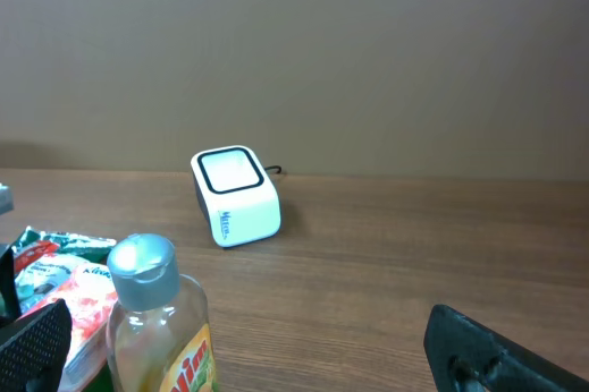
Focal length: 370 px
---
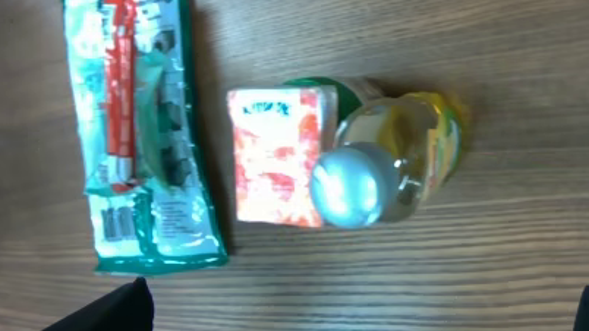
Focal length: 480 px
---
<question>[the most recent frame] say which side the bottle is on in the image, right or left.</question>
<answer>Right</answer>
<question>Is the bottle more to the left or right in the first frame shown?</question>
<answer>Left</answer>
